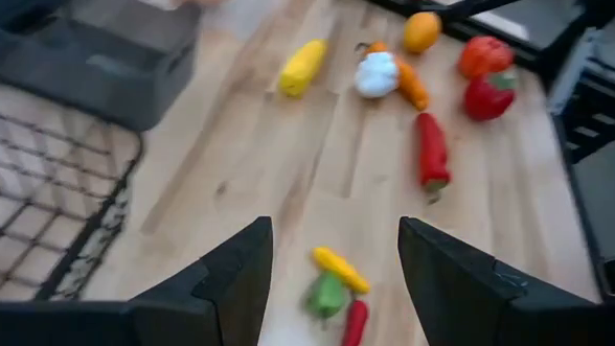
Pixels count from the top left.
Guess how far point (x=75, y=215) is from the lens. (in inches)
11.1 in.
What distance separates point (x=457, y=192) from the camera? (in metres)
0.420 m.
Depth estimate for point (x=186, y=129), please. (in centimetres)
36.1 cm.
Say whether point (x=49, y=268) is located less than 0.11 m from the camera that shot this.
No.
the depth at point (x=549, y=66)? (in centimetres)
63.4 cm.
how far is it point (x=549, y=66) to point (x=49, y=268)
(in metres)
0.805 m.
